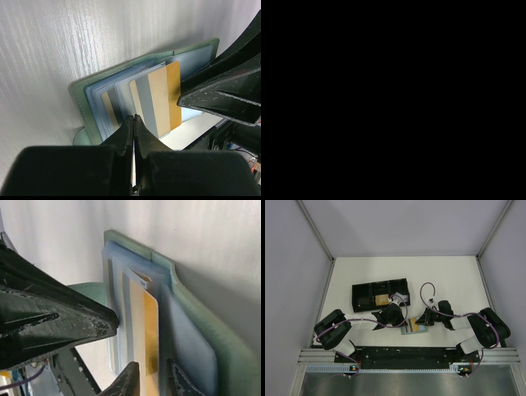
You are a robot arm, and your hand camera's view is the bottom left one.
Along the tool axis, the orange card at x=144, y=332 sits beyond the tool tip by 18 mm.
